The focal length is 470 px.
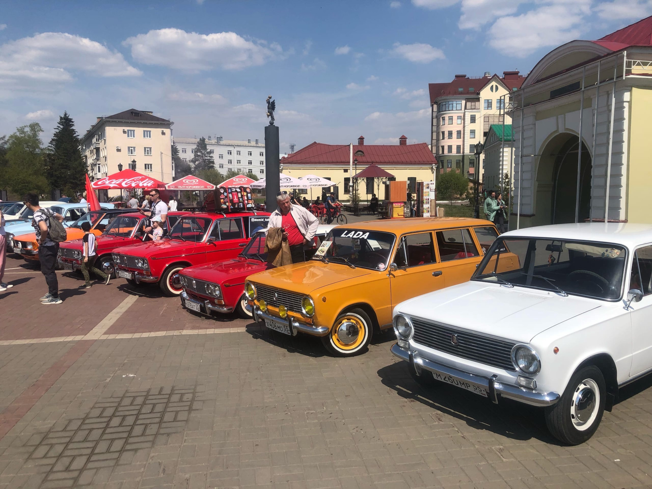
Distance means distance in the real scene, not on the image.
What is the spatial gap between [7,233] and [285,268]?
12389 millimetres

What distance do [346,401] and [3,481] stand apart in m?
2.88

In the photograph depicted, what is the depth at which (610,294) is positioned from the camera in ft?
13.7

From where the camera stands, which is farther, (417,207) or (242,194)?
(417,207)

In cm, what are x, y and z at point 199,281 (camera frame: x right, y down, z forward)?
(-200, 58, 752)

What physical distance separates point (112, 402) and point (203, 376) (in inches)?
40.0

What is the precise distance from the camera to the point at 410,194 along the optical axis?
30.5 metres

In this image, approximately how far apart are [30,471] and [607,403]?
4.71 meters

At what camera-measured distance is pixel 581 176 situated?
1822 centimetres

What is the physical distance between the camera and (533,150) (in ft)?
57.8

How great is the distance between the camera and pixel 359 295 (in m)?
5.88

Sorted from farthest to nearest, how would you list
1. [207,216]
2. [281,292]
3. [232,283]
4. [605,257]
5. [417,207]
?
1. [417,207]
2. [207,216]
3. [232,283]
4. [281,292]
5. [605,257]

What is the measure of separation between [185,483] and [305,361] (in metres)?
2.63

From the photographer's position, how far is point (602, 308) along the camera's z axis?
4031mm

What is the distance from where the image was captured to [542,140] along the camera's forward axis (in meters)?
17.1

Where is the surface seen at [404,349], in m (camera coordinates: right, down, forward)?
(0.76, 1.02, 4.61)

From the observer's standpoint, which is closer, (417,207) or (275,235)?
(275,235)

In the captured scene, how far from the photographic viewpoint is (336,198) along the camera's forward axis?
3603 centimetres

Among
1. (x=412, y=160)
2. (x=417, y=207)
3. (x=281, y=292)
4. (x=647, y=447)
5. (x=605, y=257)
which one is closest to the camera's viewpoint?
(x=647, y=447)

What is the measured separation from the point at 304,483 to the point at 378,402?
58.8 inches

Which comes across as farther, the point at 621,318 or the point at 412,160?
the point at 412,160

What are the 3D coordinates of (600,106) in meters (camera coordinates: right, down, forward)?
(8.11, -4.09, 13.99)

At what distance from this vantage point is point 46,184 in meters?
62.9
